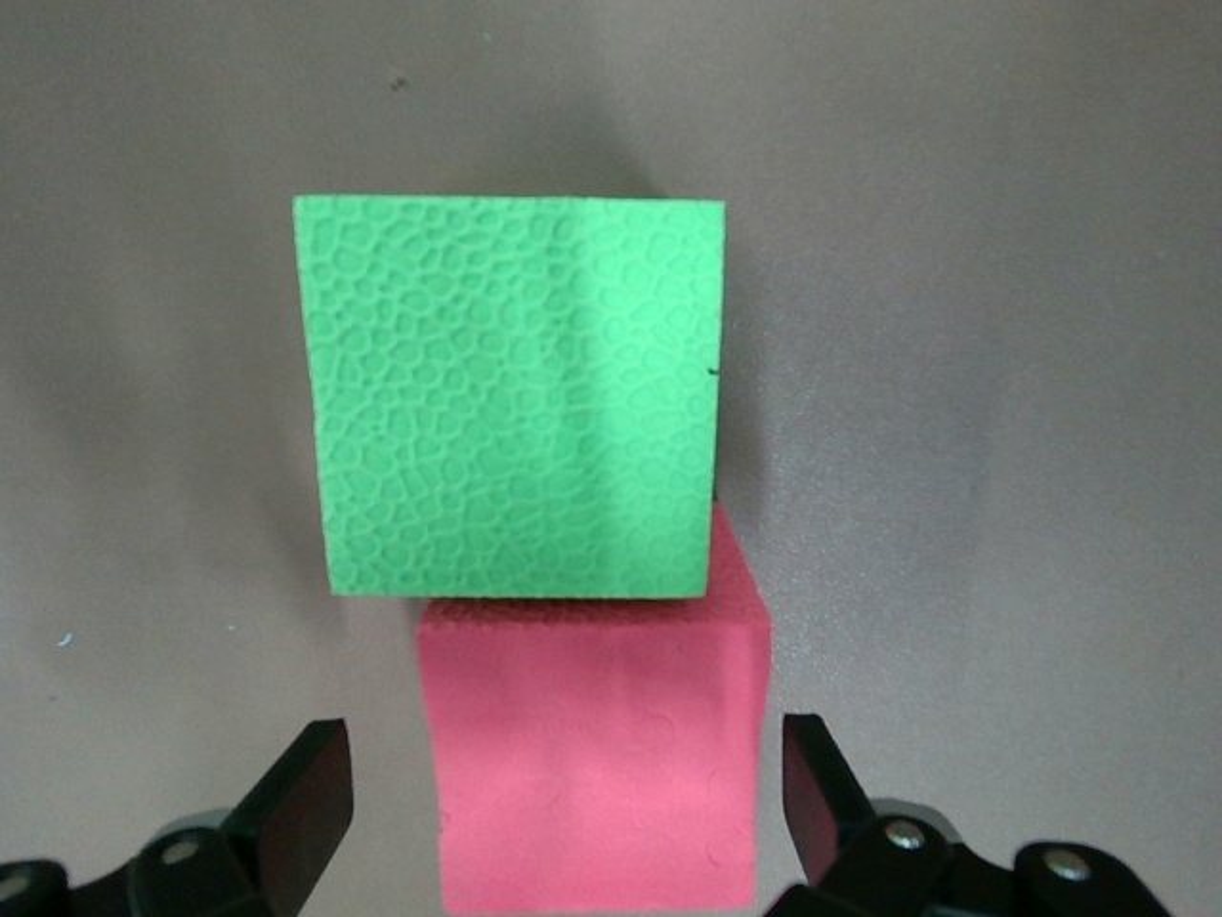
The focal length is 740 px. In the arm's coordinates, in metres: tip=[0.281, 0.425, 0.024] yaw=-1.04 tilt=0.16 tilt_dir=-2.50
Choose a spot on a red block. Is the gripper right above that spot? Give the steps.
Red block: pixel (592, 755)
Spot straight below the gripper: (566, 730)
Offset right in the image ~ 0.006 m
Offset up in the image ~ 0.018 m, ignoring height (the point only appears below the landing spot because of the viewpoint)
Image right, in the arm's axes = (cos(yaw), sin(yaw)) = (cos(-1.04), sin(-1.04)) = (0.506, -0.862)
Image up, in the arm's axes = (-sin(yaw), cos(yaw)) = (0.862, 0.506)
Move = offset right * image right + offset up * image up = 0.006 * (0.506, -0.862) + 0.018 * (0.862, 0.506) = (0.019, 0.004) m
Target = tip + move = (0.281, 0.425) + (0.019, 0.004) = (0.300, 0.429) m
Length of the move = sqrt(0.019**2 + 0.004**2) = 0.019 m
Lined up (within 0.02 m)? 0.019 < 0.02, so yes
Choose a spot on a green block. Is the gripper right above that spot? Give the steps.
Green block: pixel (512, 390)
Spot straight below the gripper: (566, 730)
Offset right in the image ~ -0.005 m
Offset up in the image ~ 0.083 m
Image right, in the arm's axes = (cos(yaw), sin(yaw)) = (cos(-1.04), sin(-1.04)) = (0.506, -0.862)
Image up, in the arm's axes = (-sin(yaw), cos(yaw)) = (0.862, 0.506)
Move = offset right * image right + offset up * image up = -0.005 * (0.506, -0.862) + 0.083 * (0.862, 0.506) = (0.069, 0.046) m
Target = tip + move = (0.281, 0.425) + (0.069, 0.046) = (0.350, 0.471) m
Length of the move = sqrt(0.069**2 + 0.046**2) = 0.083 m
Lined up (within 0.02 m)? 0.083 >= 0.02, so no
